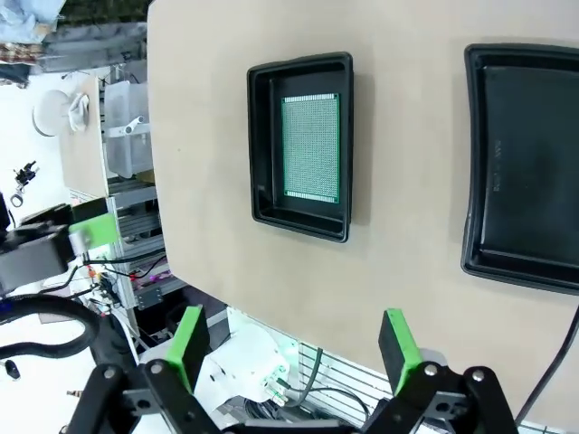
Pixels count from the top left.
### Work out how far the thin green circuit board at [310, 117] is from the camera's viewpoint.
1: 0.163 meters
2: 0.743 meters
3: 0.348 meters
3

### How far does the thin green circuit board at [310, 117] extend at its longest?
1: 0.120 meters
2: 0.243 meters
1

